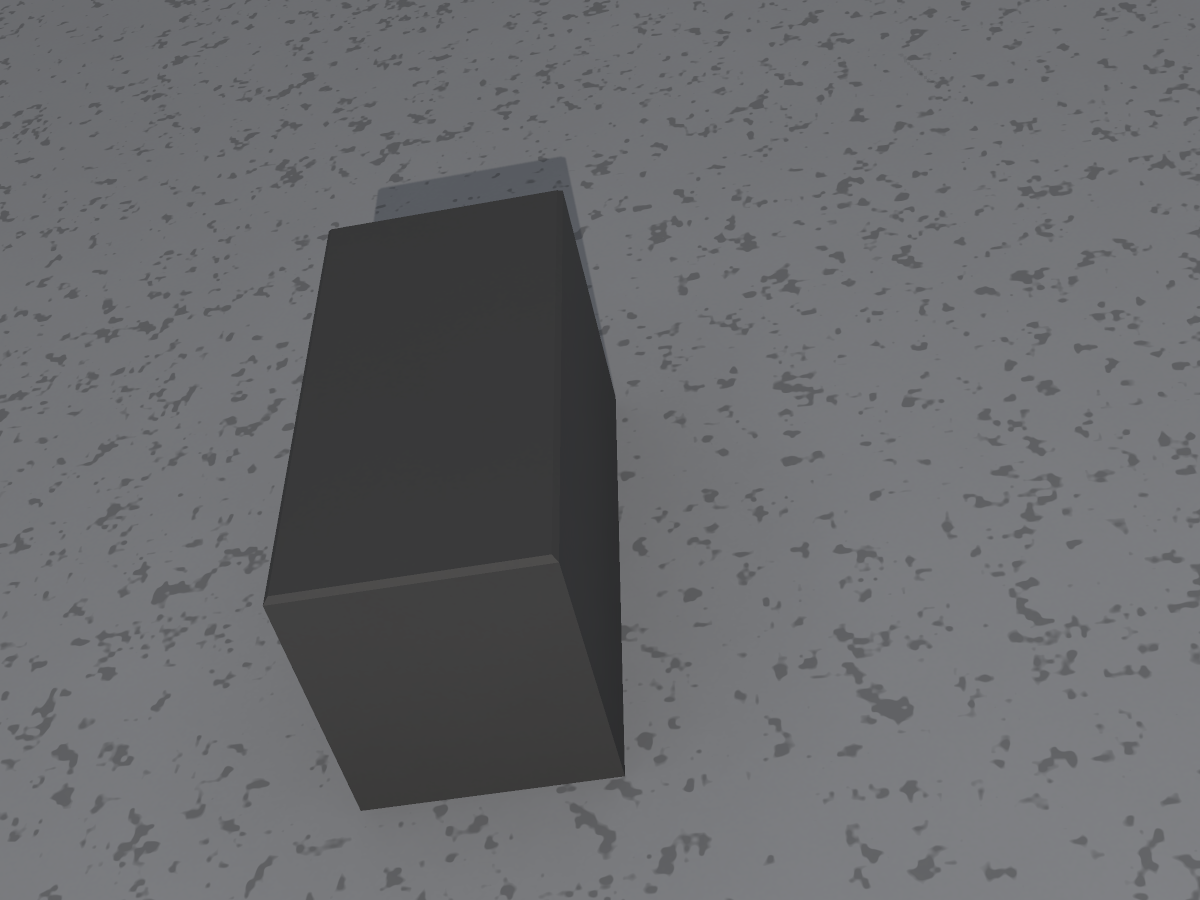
### Tell me how far it is between the surface at (x=607, y=721) and the box at (x=455, y=510). (in cm)
About 3.7 centimetres

### What's the range from the camera to the box at (x=455, y=510), in cm?
About 23.5 centimetres

### From where this photo was taken, how far away is the surface at (x=312, y=430), in cm?
About 25.4 centimetres

### What is the Euclidean distance between the surface at (x=301, y=346) and the surface at (x=751, y=495), in cm?
About 10.3 centimetres

